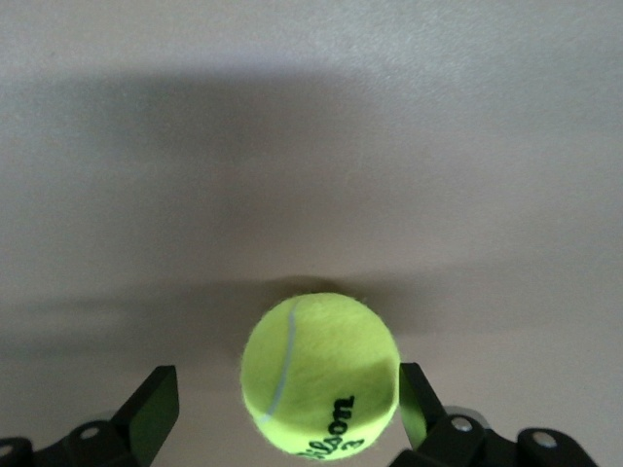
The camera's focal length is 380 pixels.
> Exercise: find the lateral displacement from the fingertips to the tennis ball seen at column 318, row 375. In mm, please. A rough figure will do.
It's 12 mm right.
